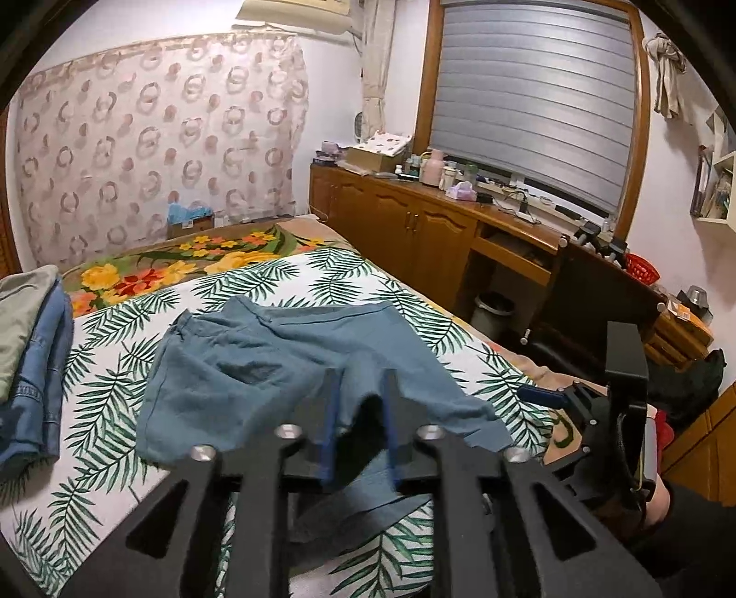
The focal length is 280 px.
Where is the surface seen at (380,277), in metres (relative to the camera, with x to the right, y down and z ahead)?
(0.032, -0.051, 0.455)

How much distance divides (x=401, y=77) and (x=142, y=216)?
2.013 metres

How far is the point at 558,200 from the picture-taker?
1.182 m

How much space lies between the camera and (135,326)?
286 millimetres

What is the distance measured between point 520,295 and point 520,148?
0.840 m

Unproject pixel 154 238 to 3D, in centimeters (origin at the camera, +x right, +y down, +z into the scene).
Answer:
(-138.6, -47.8, 150.4)

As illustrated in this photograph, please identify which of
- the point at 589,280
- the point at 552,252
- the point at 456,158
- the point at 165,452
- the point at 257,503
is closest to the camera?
the point at 257,503

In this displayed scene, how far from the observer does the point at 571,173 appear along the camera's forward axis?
3.473 feet

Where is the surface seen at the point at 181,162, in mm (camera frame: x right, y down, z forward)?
(-1154, -947, 1387)

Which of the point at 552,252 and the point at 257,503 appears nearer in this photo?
the point at 257,503

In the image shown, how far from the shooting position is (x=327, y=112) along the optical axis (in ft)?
5.893

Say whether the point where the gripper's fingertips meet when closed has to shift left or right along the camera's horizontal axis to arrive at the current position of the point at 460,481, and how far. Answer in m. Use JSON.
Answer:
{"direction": "right", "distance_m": 0.024}

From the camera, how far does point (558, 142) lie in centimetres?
103.8

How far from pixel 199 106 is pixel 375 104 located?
1225 millimetres

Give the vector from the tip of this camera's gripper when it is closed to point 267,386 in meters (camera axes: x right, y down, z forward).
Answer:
(-0.082, 0.033, 0.104)

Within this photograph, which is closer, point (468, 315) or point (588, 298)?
point (588, 298)

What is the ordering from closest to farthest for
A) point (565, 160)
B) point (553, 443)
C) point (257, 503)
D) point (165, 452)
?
point (257, 503)
point (165, 452)
point (553, 443)
point (565, 160)

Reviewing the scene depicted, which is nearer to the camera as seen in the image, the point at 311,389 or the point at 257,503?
the point at 257,503

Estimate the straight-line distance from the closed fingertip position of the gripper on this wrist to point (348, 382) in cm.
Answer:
1.4

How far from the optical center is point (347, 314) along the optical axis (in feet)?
1.156

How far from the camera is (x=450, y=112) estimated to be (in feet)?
4.785

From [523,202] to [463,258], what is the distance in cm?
49.4

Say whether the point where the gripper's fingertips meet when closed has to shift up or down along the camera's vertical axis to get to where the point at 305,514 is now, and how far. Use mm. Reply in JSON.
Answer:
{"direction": "down", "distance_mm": 100}

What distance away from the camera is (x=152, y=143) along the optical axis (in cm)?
118.5

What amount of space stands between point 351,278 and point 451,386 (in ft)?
0.783

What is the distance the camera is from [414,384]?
265 millimetres

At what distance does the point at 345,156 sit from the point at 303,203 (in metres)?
0.518
